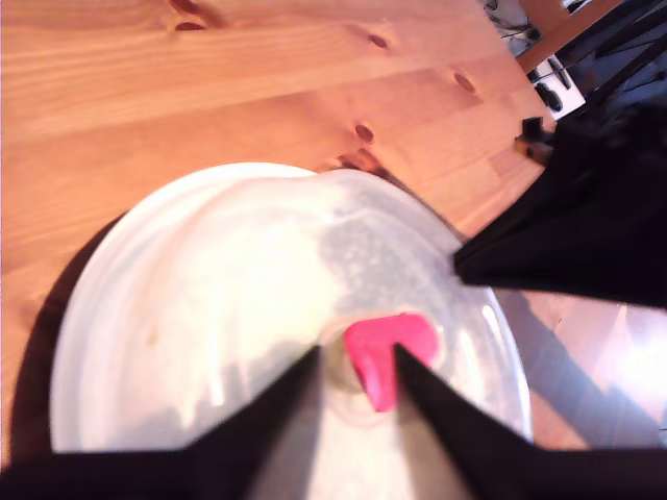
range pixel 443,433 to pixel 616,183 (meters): 0.144
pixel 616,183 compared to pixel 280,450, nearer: pixel 280,450
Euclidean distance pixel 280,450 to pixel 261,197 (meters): 0.147
